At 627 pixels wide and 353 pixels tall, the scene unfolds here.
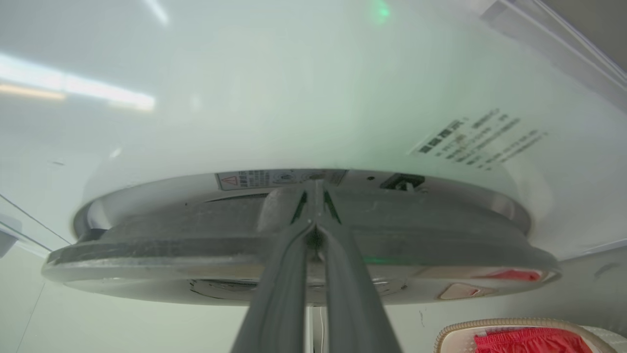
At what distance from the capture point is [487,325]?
15.77 inches

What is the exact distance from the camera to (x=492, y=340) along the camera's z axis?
0.432 meters

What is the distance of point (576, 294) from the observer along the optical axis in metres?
0.387

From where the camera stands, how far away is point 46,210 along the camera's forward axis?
0.504 feet

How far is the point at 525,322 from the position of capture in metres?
0.348

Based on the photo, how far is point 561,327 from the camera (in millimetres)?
319
